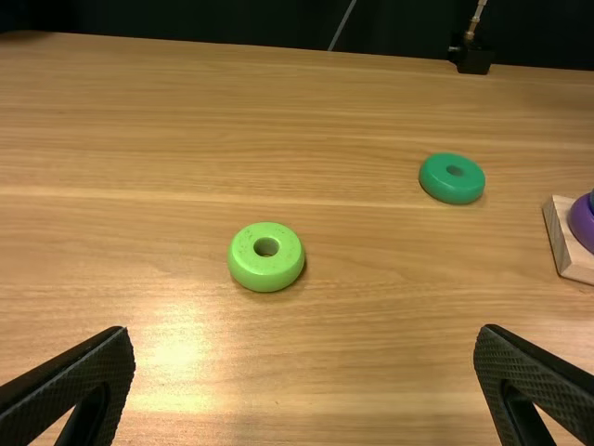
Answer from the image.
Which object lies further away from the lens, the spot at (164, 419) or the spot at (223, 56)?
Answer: the spot at (223, 56)
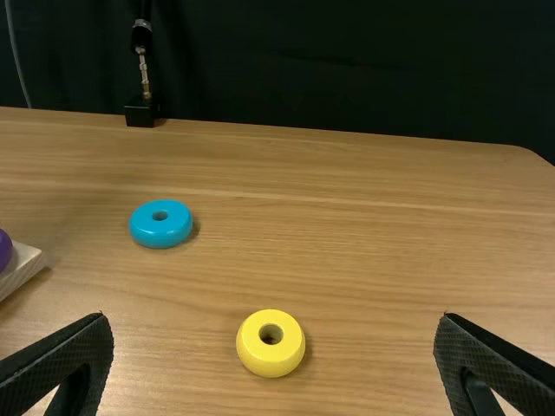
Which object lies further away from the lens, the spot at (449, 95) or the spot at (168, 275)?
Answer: the spot at (449, 95)
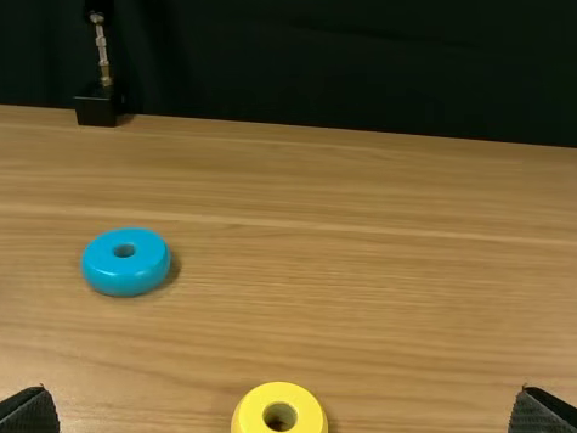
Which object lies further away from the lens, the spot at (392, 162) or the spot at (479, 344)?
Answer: the spot at (392, 162)
